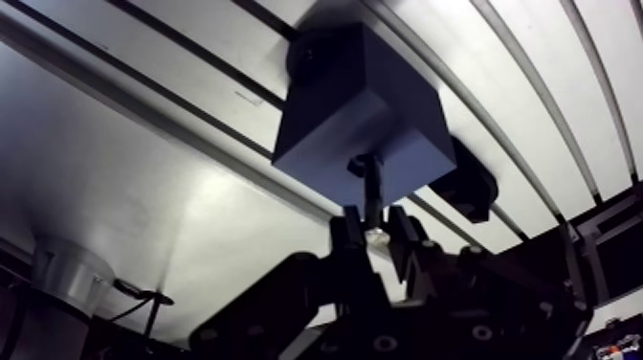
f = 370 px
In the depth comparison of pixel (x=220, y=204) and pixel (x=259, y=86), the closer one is pixel (x=259, y=86).
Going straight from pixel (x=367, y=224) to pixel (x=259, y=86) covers 13.9 centimeters.
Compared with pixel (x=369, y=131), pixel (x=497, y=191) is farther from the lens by 11.6 centimeters.
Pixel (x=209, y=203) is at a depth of 34.5 centimeters.
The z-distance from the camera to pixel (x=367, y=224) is 17.2 centimeters.
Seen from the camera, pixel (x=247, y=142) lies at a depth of 30.0 centimeters.
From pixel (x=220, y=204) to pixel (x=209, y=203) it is 1.1 centimeters.
